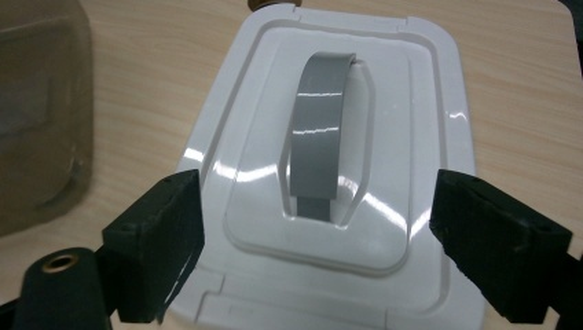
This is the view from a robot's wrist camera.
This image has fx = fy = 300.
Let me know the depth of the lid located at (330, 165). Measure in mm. approx. 145 mm
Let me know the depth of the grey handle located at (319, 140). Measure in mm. approx. 145 mm
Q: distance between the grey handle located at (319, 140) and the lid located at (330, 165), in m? approx. 0.013 m
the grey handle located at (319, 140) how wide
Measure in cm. approx. 2.4 cm
